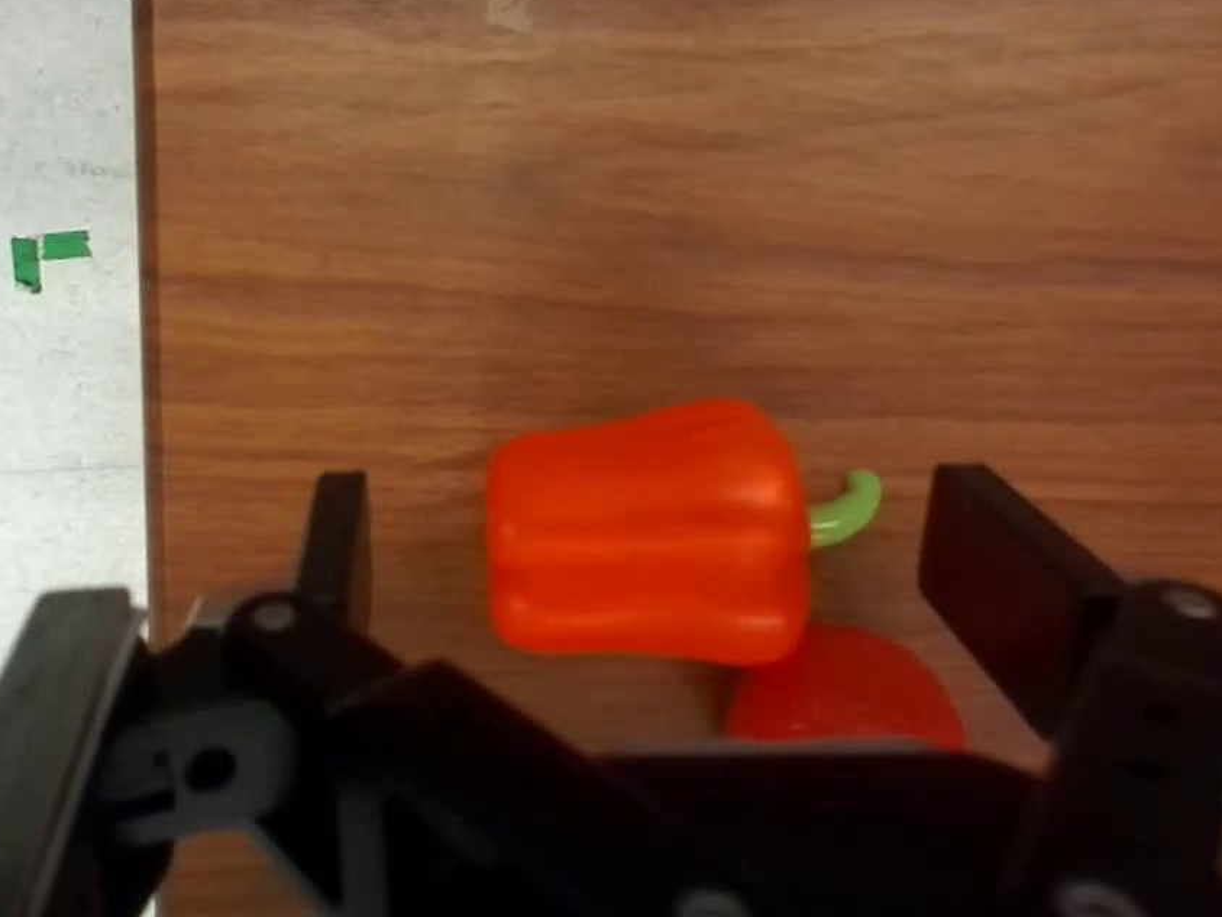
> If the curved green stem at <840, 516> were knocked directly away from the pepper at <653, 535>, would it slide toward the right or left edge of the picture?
right
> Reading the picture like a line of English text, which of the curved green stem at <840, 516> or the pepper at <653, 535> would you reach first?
the pepper
